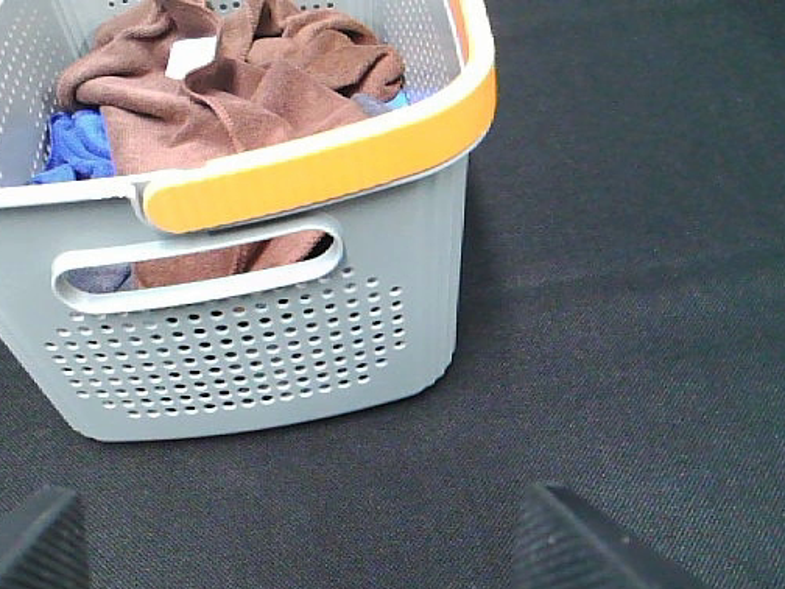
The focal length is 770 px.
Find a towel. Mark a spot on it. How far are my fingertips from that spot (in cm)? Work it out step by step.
Where the fingertips would meet: at (297, 541), depth ≈ 12.1 cm
Towel: at (285, 74), depth ≈ 51.4 cm
Forward = object depth - fingertip depth = 51.4 - 12.1 = 39.3 cm
Right of the fingertips ≈ -0.8 cm
Down from the fingertips ≈ -20.9 cm
Total distance = √(forward² + right² + down²) = √(39.3² + (-0.8)² + (-20.9)²) = 44.5 cm
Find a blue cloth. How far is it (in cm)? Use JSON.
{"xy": [80, 147], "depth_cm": 49.7}
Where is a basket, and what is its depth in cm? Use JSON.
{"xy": [343, 331], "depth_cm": 36.5}
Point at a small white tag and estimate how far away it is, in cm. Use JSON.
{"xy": [192, 53], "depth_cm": 48.9}
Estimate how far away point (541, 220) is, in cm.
50.7
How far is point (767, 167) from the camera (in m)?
0.506
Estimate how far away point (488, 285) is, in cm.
47.8
